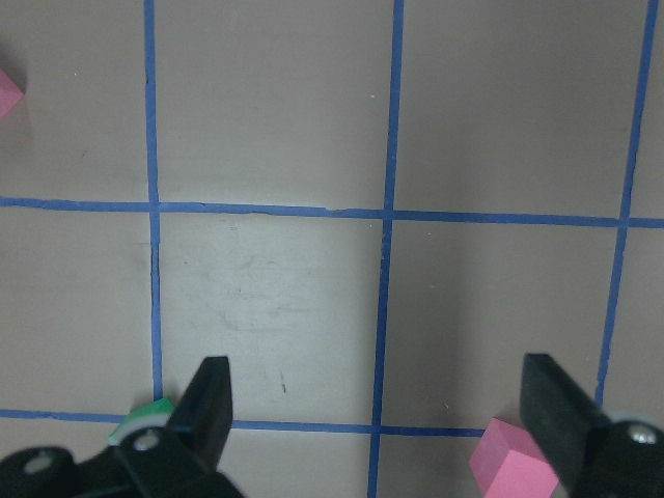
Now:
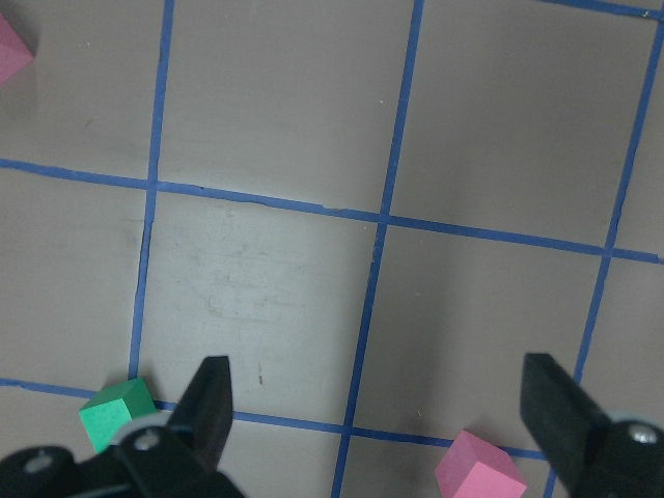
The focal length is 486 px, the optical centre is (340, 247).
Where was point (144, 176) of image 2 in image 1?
[146, 199]
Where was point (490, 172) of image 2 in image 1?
[492, 155]
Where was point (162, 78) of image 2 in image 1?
[151, 99]
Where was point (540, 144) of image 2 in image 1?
[540, 120]
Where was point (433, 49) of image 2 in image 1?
[419, 36]
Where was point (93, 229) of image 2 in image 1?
[103, 257]
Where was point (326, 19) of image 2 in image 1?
[307, 19]
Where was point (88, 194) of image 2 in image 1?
[93, 223]
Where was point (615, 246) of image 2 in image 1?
[631, 215]
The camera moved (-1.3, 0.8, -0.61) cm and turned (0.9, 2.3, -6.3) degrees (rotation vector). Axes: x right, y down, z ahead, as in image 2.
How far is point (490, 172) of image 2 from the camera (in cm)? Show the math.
In image 1: (492, 155)
Lens distortion: small
Corrected for the turn = (492, 155) rotated by (-0.9, -2.3, 6.3) degrees = (479, 180)
Disparity in x = 479 - 490 = -11 px
Pixels from centre = 479 - 340 = 139 px
Depth = (focal length * move right - pixels from centre * move ahead) / disparity = (486 * (-1.3) - 139 * (-0.61)) / (-11) = (-631.8 - (-84.79)) / (-11) = -547.01 / (-11) = 49.7 cm
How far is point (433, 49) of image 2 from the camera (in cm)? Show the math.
In image 1: (419, 36)
Lens distortion: small
Corrected for the turn = (419, 36) rotated by (-0.9, -2.3, 6.3) degrees = (421, 55)
Disparity in x = 421 - 433 = -12 px
Pixels from centre = 421 - 340 = 81 px
Depth = (focal length * move right - pixels from centre * move ahead) / disparity = (486 * (-1.3) - 81 * (-0.61)) / (-12) = (-631.8 - (-49.41)) / (-12) = -582.39 / (-12) = 48.5 cm
